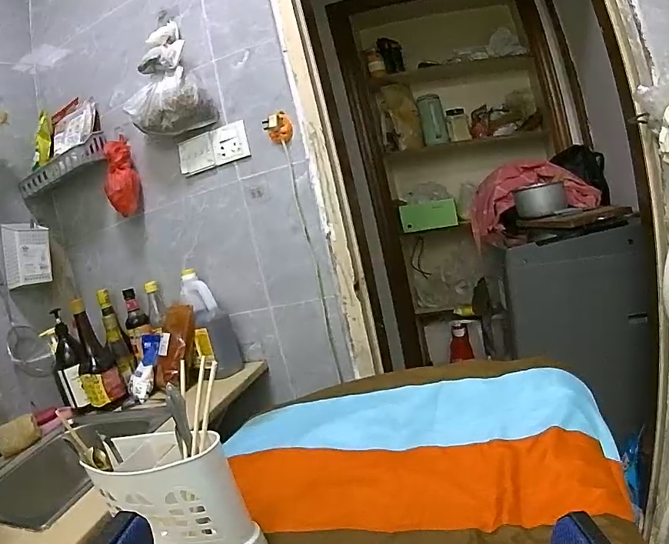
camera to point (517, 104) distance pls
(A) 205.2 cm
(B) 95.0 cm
A
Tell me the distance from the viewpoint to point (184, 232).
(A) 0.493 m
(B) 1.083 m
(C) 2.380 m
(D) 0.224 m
B
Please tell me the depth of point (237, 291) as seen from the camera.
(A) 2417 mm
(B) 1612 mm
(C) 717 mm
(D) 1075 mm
D
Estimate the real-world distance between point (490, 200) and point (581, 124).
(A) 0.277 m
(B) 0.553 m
B
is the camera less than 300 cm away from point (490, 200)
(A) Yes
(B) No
A
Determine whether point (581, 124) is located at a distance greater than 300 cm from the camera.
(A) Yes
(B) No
B
